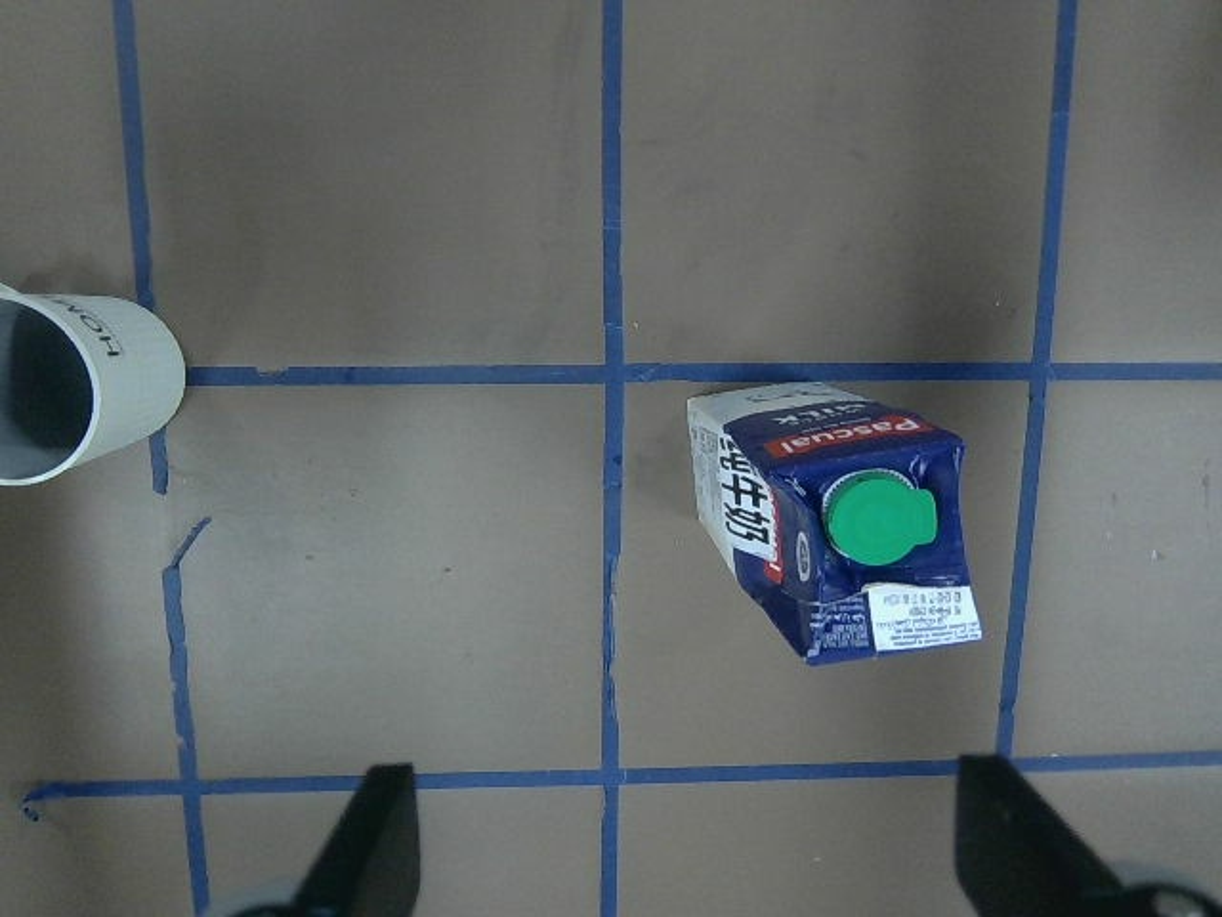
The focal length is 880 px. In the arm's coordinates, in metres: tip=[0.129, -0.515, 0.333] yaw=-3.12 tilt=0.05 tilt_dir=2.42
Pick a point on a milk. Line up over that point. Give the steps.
Milk: pixel (841, 526)
Going straight down, the gripper lands at: (614, 485)
Error right in the picture ≈ 0.070 m
Error up in the picture ≈ 0.015 m, after correcting for the viewing angle (in raw pixels, the point is below the landing spot)
Picture right, in the arm's axes = (cos(yaw), sin(yaw)) = (cos(-3.12), sin(-3.12)) = (-1.000, -0.022)
Picture up, in the arm's axes = (-sin(yaw), cos(yaw)) = (0.022, -1.000)
Move = error right · picture right + error up · picture up = 0.070 · (-1.000, -0.022) + 0.015 · (0.022, -1.000) = (-0.070, -0.017) m
Goal = tip + move = (0.129, -0.515) + (-0.070, -0.017) = (0.059, -0.532) m
Length of the move = √((-0.070)² + (-0.017)²) = 0.072 m
Lined up before moving (within 0.02 m)? 0.072 ≥ 0.02, so no
